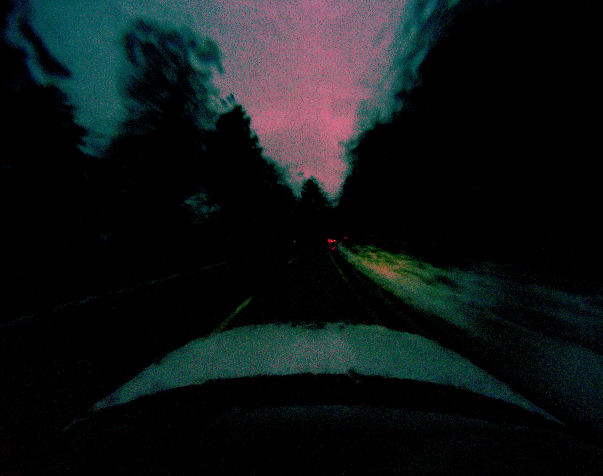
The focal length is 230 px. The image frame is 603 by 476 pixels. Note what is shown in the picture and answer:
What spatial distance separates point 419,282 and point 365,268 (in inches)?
182

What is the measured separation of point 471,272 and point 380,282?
7.73 feet

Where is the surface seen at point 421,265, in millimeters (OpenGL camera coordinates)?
(4024, -977, -7861)

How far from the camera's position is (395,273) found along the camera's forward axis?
29.1 ft

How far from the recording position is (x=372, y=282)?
7.39 metres

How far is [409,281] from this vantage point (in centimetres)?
747

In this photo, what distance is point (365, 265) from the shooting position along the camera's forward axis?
1250cm

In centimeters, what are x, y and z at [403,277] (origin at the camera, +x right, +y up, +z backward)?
(348, -143, -801)

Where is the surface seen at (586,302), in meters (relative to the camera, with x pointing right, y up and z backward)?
(3.92, -0.91, -3.15)

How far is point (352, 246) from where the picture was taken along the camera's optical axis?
24017 millimetres

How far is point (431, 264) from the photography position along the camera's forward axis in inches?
289

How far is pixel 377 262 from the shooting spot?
37.6 feet

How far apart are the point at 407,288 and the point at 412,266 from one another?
4.73ft

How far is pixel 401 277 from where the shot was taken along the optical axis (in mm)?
8123

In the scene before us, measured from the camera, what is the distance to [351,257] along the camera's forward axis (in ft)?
57.2

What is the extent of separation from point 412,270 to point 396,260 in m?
2.00
